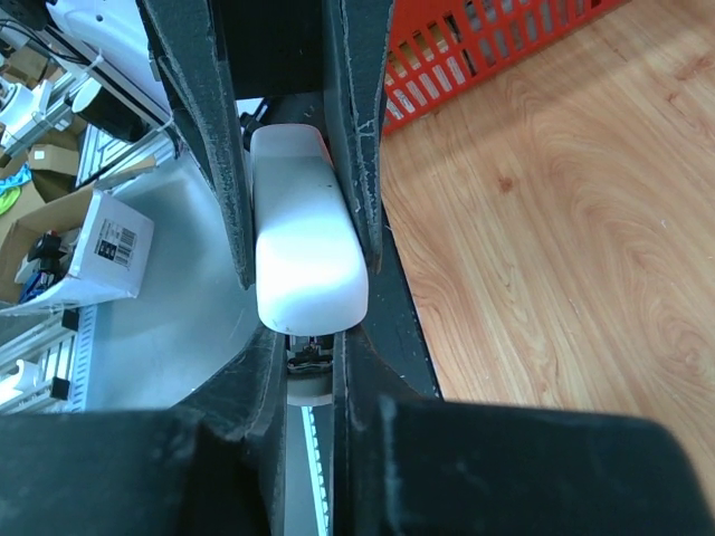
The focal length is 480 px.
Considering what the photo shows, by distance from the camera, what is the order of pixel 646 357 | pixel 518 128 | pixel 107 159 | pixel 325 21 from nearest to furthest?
pixel 325 21 < pixel 646 357 < pixel 518 128 < pixel 107 159

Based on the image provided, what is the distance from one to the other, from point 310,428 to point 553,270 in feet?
0.818

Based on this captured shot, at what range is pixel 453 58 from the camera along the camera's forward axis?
481mm

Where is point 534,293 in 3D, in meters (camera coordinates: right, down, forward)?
(0.140, 0.020, 0.400)

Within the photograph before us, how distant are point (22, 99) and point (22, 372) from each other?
31.27 inches

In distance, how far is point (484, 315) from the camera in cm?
41.2

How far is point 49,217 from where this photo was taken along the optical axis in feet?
2.263

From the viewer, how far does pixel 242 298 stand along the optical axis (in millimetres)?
552

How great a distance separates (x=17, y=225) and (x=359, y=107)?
814 mm

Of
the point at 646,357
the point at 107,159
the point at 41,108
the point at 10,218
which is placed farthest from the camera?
the point at 10,218

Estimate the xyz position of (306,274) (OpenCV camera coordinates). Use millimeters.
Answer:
(-12, 1, 112)

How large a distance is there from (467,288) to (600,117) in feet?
0.623

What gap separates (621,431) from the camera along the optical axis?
0.035 metres

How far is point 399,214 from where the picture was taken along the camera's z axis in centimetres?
50.0

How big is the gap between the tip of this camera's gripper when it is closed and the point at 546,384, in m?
0.280

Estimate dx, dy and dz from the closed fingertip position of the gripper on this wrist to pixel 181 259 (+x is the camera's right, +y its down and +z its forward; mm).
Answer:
(-222, -29, 493)

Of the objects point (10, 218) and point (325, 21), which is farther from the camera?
point (10, 218)

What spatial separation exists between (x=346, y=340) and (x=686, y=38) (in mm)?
476

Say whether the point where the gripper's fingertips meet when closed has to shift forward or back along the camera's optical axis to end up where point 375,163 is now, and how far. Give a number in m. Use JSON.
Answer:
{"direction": "back", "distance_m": 0.023}

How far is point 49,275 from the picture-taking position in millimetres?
646

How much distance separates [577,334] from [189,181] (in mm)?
570

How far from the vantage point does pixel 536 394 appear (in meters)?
0.368

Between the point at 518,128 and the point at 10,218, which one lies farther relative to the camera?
the point at 10,218

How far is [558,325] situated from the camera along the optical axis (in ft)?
1.254

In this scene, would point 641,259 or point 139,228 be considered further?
point 139,228

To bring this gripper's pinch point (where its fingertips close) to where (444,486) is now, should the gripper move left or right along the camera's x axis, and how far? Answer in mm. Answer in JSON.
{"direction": "right", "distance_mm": 27}

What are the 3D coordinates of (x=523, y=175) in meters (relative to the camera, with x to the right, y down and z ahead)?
(0.149, -0.084, 0.452)
